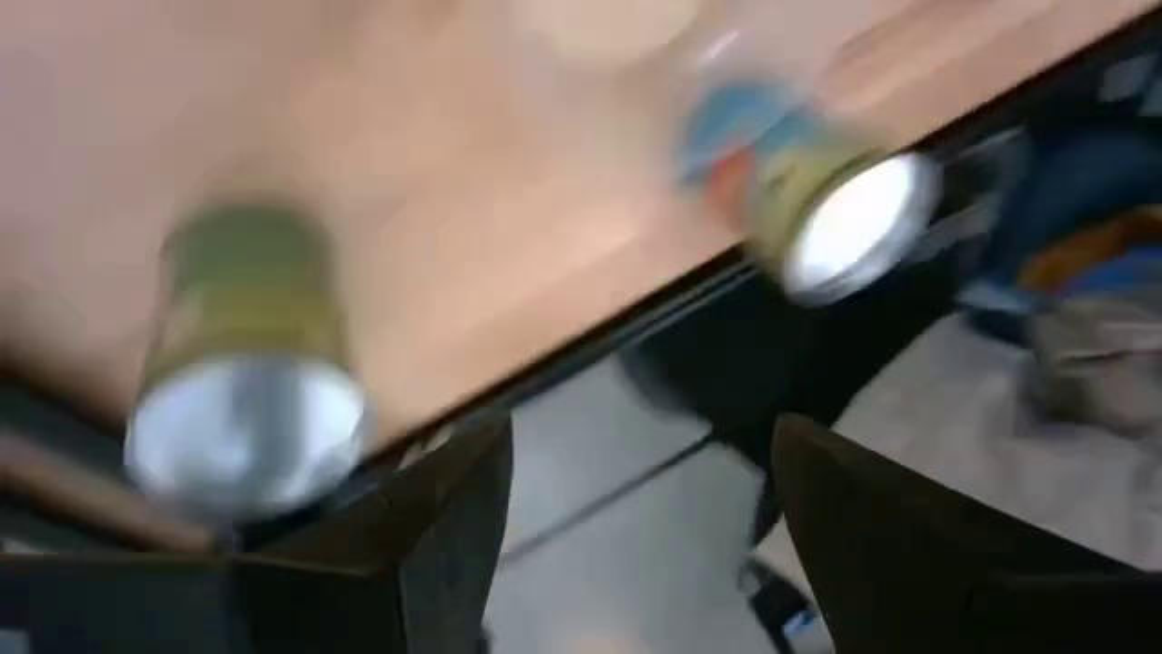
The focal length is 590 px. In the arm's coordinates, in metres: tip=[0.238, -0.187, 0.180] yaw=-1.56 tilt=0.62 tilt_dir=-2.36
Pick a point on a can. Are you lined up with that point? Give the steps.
Can: pixel (251, 411)
Where the gripper would land, going straight down: (400, 87)
Offset right in the image ≈ -0.082 m
Offset up in the image ≈ -0.055 m
Image right, in the arm's axes = (cos(yaw), sin(yaw)) = (cos(-1.56), sin(-1.56)) = (0.011, -1.000)
Image up, in the arm's axes = (-sin(yaw), cos(yaw)) = (1.000, 0.011)
Move = offset right × image right + offset up × image up = -0.082 × (0.011, -1.000) + (-0.055) × (1.000, 0.011) = (-0.056, 0.081) m
New position = tip + move = (0.238, -0.187) + (-0.056, 0.081) = (0.182, -0.106) m
Length of the move = √((-0.056)² + 0.081²) = 0.098 m
Lined up (within 0.02 m)? 0.098 ≥ 0.02, so no
